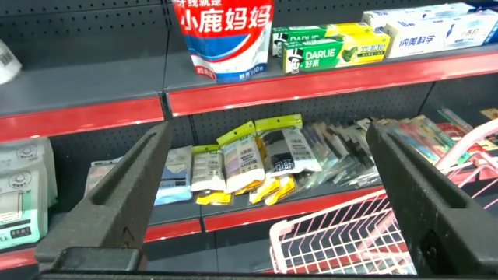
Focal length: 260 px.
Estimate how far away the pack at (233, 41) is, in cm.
40.5
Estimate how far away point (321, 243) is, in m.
0.91
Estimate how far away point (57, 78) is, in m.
0.47
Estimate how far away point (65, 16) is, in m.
0.59
